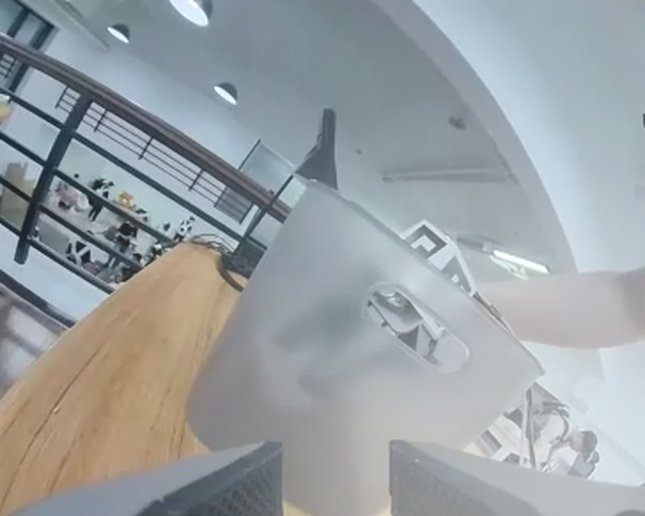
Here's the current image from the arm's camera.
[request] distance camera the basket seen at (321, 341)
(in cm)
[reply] about 16.6 cm
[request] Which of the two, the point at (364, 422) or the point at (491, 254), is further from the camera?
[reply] the point at (491, 254)
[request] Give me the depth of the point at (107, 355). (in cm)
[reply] about 20.6 cm
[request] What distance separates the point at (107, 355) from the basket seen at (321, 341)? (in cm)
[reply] about 21.3 cm
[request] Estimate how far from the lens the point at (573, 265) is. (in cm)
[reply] about 170.1 cm
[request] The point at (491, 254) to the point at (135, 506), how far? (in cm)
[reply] about 557.2 cm
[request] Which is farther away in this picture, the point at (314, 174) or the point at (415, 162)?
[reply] the point at (415, 162)
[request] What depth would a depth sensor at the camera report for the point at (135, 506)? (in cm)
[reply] about 3.5 cm
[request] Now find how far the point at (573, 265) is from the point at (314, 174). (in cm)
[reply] about 233.0 cm
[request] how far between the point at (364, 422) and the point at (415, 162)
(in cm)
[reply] about 546.2 cm
